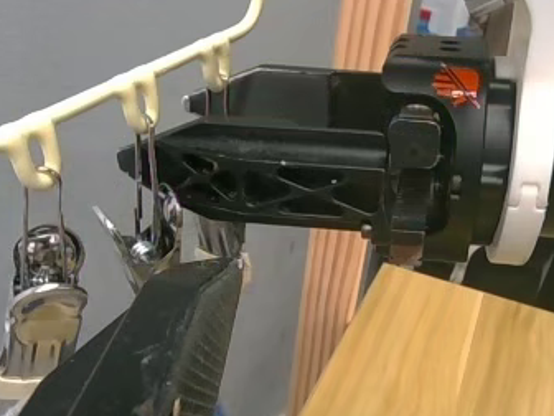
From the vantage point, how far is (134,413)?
0.06m

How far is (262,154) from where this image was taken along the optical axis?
15.4 centimetres

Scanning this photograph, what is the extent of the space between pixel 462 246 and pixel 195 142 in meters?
0.07

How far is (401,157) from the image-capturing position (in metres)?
0.14

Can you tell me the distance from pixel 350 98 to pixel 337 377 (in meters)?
0.34

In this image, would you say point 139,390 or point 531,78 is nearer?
point 139,390

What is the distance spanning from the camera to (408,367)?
1.589 feet

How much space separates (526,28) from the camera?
14.3 cm

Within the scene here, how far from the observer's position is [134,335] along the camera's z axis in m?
0.07

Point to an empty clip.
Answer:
(43, 304)

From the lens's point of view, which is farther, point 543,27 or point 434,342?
point 434,342

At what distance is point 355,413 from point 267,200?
32.2 centimetres

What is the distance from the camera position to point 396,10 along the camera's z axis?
0.60 meters

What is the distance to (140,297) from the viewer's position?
0.08 metres

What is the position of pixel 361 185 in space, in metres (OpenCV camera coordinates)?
(0.020, -0.005, 0.152)

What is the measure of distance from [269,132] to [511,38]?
6.1 centimetres

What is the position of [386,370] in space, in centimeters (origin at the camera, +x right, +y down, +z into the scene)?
(8.3, 12.4, 48.2)

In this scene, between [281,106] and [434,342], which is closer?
[281,106]
